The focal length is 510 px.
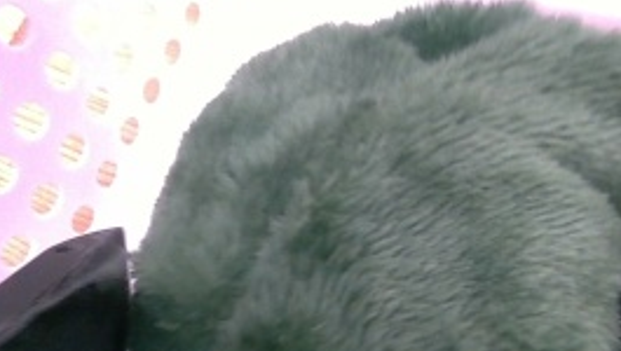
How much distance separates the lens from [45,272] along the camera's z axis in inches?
2.86

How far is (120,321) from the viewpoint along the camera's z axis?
0.080 meters

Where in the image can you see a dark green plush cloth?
(425, 228)

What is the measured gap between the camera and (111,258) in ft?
0.263

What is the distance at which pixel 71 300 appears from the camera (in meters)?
0.070

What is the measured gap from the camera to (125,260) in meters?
0.083

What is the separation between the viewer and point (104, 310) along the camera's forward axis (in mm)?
76
